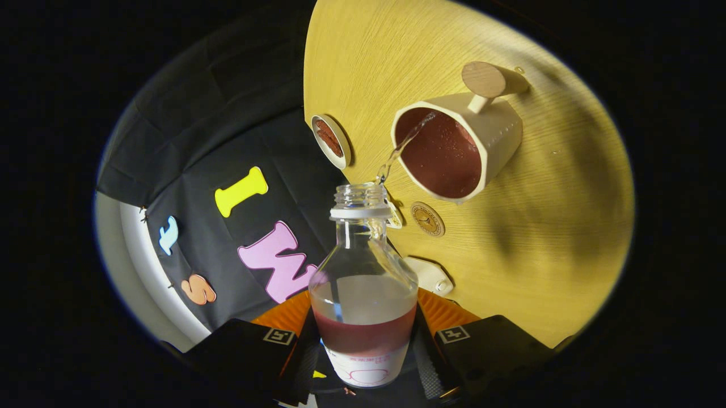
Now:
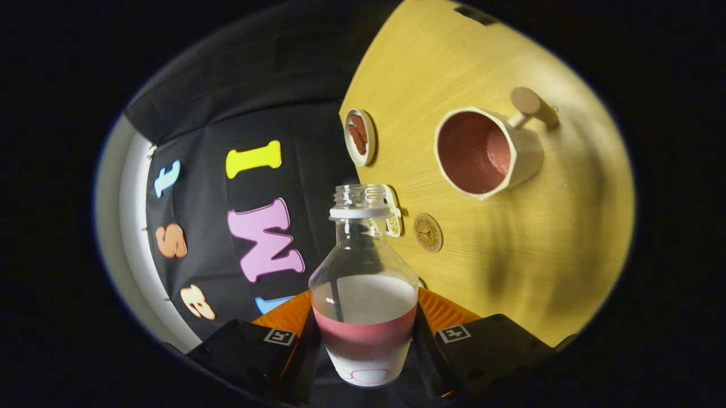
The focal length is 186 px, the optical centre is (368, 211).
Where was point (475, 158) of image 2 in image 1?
[446, 146]
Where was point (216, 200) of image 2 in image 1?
[222, 241]
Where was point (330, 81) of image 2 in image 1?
[284, 93]
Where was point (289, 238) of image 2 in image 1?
[302, 255]
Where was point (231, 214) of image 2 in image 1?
[241, 250]
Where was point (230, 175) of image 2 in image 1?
[225, 214]
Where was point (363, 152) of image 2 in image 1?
[340, 154]
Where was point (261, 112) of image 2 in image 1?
[230, 143]
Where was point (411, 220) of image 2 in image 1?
[408, 209]
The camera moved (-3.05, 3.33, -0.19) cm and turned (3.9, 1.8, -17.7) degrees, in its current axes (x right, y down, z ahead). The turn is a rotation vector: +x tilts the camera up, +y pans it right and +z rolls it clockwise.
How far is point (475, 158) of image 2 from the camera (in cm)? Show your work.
In image 1: (446, 146)
Lens distortion: too large to triangulate
Depth: about 19.1 cm
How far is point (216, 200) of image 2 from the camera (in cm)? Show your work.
In image 1: (222, 241)
Lens distortion: too large to triangulate
Depth: about 62.5 cm
